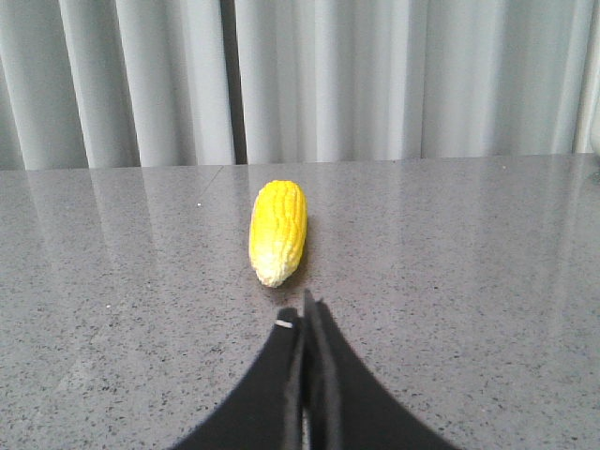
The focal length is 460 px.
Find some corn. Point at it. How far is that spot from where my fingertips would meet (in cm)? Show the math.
Where the fingertips would meet: pixel (308, 340), depth: about 11.7 cm
Corn: pixel (277, 232), depth: about 36.1 cm
Forward = object depth - fingertip depth = 36.1 - 11.7 = 24.4 cm
Right of the fingertips: about -1.8 cm
Down from the fingertips: about -1.8 cm
Straight-line distance = sqrt(forward^2 + right^2 + down^2) = sqrt(24.4^2 + (-1.8)^2 + (-1.8)^2) = 24.5 cm
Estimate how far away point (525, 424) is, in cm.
22.2
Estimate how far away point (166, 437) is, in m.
0.224
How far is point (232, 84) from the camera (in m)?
0.721
